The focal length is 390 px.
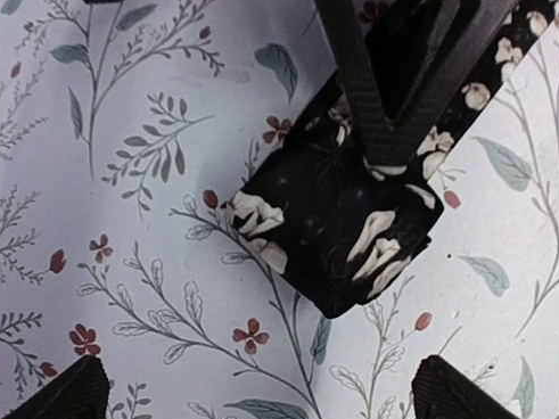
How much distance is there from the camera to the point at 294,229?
0.376 feet

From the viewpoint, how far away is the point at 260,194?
116 mm

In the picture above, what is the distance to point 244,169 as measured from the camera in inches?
6.09

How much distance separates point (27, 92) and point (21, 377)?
15.2cm

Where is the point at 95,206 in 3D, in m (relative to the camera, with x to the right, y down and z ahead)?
(-0.083, 0.000, 0.161)

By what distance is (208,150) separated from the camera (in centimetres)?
15.6

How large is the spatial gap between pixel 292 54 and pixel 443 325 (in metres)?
0.128

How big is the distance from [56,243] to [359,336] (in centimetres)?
14.1

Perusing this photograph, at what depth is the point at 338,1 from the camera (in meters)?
0.092

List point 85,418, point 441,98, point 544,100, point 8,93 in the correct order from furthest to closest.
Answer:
point 8,93, point 544,100, point 441,98, point 85,418

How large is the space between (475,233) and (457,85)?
6.6 centimetres

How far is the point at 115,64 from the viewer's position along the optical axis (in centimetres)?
16.4

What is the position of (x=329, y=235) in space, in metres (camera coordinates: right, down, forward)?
(0.015, 0.008, 0.114)

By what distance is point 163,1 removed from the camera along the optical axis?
163 millimetres

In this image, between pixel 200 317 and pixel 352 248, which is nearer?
pixel 352 248

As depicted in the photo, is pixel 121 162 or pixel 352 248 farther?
pixel 121 162

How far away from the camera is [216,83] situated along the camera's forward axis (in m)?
0.158

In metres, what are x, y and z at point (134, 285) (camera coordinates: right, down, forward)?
(-0.062, 0.033, 0.157)

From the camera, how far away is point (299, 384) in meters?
0.148

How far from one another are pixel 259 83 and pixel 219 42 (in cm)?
2.8

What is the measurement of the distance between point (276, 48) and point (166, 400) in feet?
0.527

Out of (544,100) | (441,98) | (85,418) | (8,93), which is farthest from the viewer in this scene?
(8,93)

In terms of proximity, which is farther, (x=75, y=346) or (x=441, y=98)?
(x=75, y=346)
